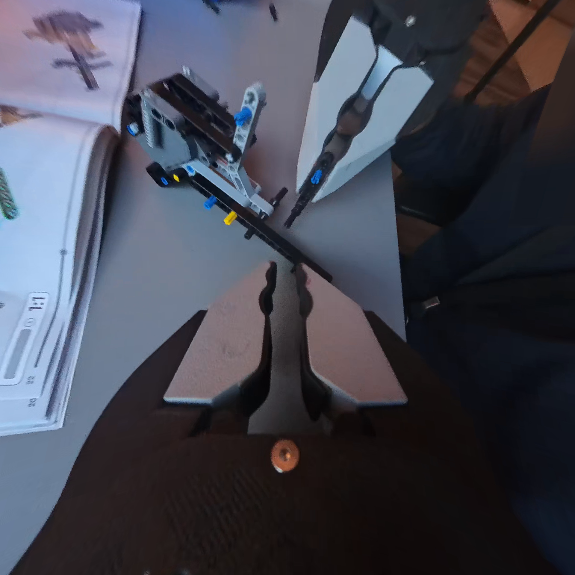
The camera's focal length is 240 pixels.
Operator: What's the z-distance of pixel 283,139 from the camera? Round it.
Robot: 23 cm
Operator: i need the depth for pixel 333,355
Round it.
Robot: 8 cm
Operator: I want to know how far pixel 100,350 is from pixel 333,355. Round it.
Robot: 13 cm
Operator: Less than 50 cm from the camera: is that where pixel 90,14 is? Write 1 for yes and 0 for no.
Robot: 1
Operator: How far is pixel 311,21 away from pixel 283,139? Round it.
Robot: 25 cm
Operator: Find the depth of pixel 100,350. Round it.
Robot: 13 cm
Operator: Work out how far pixel 324,427 is from the camera's viewpoint. Round it.
Robot: 14 cm
Operator: What's the distance to pixel 311,21 from the camera position? Round it.
Robot: 34 cm
